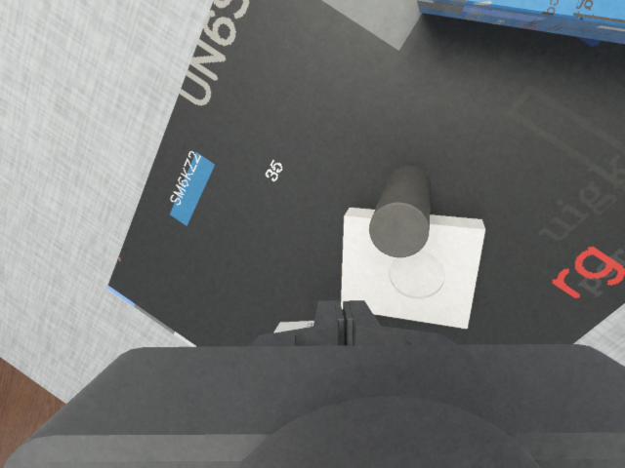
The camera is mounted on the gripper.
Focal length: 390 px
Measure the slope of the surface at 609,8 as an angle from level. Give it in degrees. 0 degrees
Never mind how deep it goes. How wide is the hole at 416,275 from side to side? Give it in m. 0.036 m
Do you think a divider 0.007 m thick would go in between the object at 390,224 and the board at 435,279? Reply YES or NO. NO
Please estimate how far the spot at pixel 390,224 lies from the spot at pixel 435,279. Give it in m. 0.095 m
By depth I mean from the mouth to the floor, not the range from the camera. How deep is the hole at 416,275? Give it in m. 0.003 m
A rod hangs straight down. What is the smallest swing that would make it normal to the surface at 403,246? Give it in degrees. 0 degrees
